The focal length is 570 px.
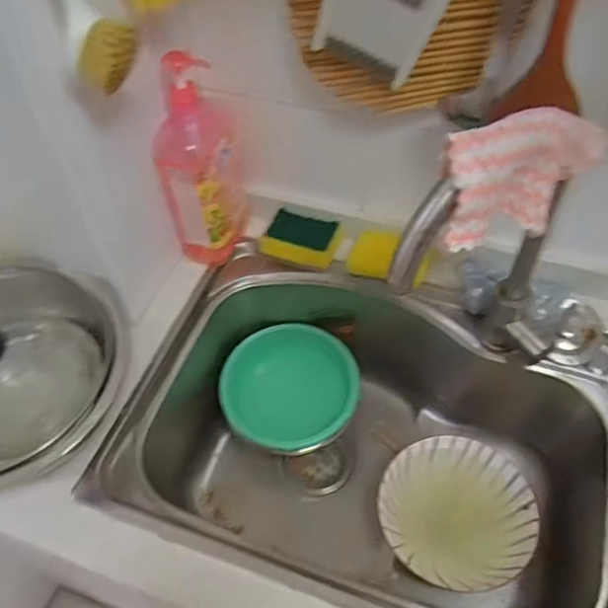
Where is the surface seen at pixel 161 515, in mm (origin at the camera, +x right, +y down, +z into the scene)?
(-154, 228, 619)

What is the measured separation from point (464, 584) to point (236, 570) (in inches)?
11.78

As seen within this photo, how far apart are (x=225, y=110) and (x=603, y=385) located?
60.0 centimetres

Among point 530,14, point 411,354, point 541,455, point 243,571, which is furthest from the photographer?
point 411,354

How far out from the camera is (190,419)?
2.683ft

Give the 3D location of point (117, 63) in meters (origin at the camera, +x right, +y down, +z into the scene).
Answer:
(-0.156, -0.202, 0.483)

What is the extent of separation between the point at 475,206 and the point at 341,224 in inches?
15.95

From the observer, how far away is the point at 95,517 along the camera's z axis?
1.955 ft

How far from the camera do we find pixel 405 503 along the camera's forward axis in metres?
0.769

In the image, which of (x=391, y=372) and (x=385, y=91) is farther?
(x=391, y=372)

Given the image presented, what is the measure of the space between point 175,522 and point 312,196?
1.539ft

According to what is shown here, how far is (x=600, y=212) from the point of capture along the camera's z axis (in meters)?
0.712

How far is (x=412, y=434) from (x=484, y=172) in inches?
22.12

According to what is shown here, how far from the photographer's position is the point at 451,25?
1.784ft

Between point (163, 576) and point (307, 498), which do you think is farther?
point (307, 498)

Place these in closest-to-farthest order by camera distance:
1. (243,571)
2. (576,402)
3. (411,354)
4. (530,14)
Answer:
(530,14), (243,571), (576,402), (411,354)

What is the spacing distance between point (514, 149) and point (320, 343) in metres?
0.520

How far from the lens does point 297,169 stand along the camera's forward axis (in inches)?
31.99

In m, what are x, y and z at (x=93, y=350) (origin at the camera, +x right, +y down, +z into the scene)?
(-0.267, 0.059, 0.726)

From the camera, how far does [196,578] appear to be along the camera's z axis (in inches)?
22.92

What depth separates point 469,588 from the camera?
0.684 metres

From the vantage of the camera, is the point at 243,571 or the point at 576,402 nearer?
the point at 243,571

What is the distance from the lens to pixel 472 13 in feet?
1.738
